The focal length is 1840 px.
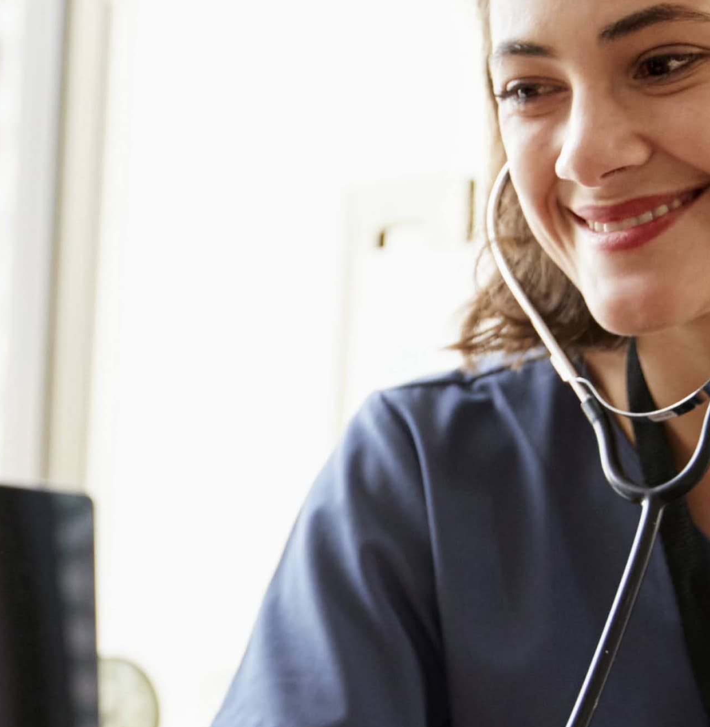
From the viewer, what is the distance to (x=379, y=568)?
1.22 metres

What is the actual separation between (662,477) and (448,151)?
1249 millimetres

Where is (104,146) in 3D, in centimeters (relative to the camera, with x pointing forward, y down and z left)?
(332, -39, 45)

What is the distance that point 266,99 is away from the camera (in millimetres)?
2815

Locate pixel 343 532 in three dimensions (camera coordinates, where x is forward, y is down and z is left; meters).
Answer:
(1.23, 0.11, 0.01)

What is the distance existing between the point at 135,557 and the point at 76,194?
2.42 ft

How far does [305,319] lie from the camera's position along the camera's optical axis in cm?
262

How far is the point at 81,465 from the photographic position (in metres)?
3.22

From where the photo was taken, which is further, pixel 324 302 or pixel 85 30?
pixel 85 30

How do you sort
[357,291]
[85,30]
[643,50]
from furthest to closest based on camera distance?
1. [85,30]
2. [357,291]
3. [643,50]

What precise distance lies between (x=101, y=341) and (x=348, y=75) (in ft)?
2.66

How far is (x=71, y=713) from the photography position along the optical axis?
1.91m

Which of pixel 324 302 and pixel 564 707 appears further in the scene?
pixel 324 302

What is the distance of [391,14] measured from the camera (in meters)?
2.58

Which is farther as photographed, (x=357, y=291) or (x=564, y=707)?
(x=357, y=291)

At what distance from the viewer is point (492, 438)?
1266 mm

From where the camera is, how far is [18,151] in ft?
10.9

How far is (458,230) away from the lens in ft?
7.33

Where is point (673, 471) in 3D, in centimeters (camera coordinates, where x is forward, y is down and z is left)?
(122, 7, -21)

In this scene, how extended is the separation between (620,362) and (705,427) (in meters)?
0.23

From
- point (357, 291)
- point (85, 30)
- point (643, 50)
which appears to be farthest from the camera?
point (85, 30)

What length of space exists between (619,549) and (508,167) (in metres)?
0.26

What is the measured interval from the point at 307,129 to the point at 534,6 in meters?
1.57
